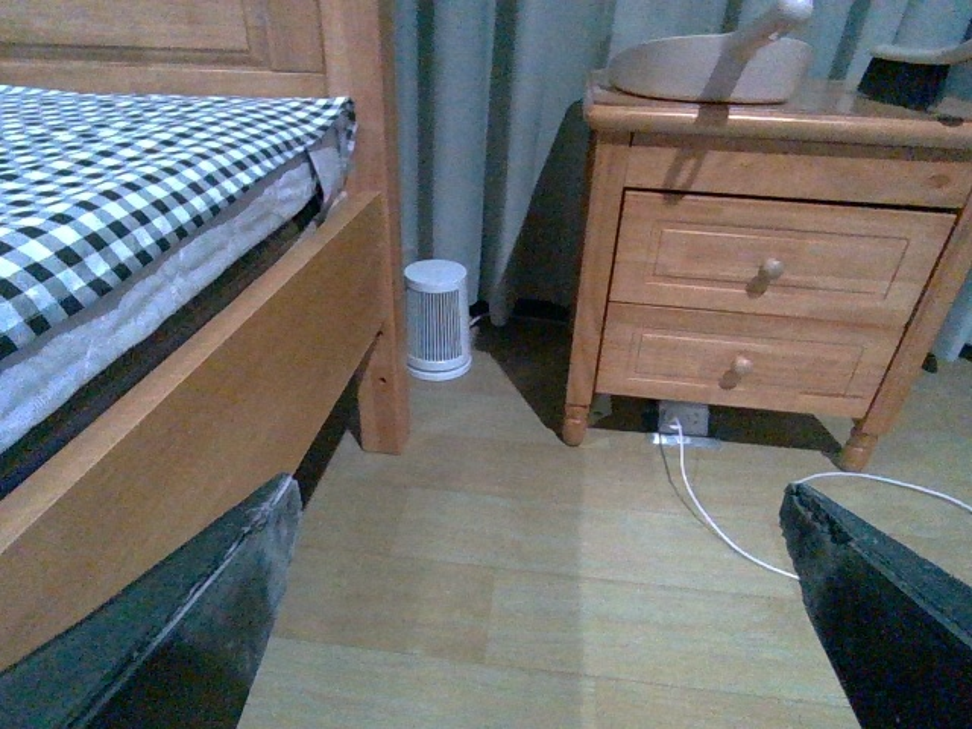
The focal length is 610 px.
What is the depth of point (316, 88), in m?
0.647
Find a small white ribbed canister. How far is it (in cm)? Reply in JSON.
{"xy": [436, 299], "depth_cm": 97.3}
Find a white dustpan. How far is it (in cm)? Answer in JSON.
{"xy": [747, 64], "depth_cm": 66.6}
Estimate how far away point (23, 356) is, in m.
0.255
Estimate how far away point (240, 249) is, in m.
0.430
